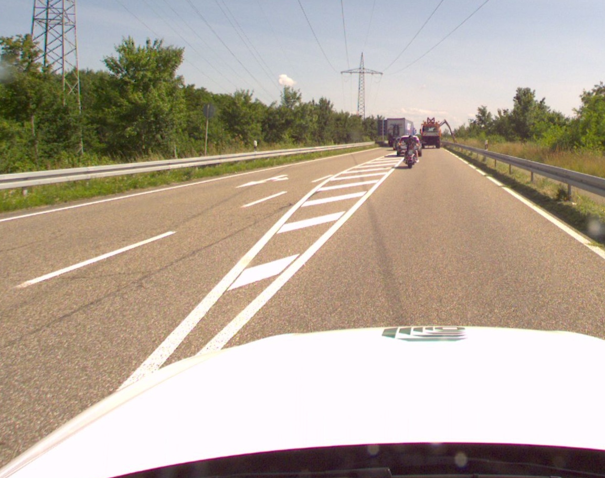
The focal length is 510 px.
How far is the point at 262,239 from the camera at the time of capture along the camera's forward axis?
800 cm

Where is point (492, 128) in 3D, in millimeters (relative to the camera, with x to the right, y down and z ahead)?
(26580, -14732, 66496)

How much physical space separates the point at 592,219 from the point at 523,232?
1440mm

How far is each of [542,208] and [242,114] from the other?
35504mm

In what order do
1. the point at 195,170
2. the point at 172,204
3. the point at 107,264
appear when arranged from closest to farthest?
the point at 107,264 → the point at 172,204 → the point at 195,170

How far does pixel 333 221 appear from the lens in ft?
30.4

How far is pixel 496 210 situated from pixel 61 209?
9259 millimetres

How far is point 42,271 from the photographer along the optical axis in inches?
271

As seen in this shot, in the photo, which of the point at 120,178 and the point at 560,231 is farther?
the point at 120,178

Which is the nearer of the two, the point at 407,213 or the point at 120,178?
the point at 407,213

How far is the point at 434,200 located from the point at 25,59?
17.1 m

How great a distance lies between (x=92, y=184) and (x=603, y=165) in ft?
51.7

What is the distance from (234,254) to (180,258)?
0.65 meters

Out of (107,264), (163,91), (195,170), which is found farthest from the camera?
(163,91)

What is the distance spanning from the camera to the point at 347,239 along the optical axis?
771 centimetres

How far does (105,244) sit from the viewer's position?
27.0 feet

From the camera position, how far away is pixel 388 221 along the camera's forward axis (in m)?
9.05

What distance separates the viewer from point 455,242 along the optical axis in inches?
279

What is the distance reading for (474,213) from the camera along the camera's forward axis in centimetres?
936

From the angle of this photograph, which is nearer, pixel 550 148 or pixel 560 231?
pixel 560 231

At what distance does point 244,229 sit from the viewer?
892 cm

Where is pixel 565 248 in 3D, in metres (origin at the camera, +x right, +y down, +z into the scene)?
(3.43, 0.19, 6.26)

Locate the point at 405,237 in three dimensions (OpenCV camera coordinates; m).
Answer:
(1.57, -0.01, 7.63)
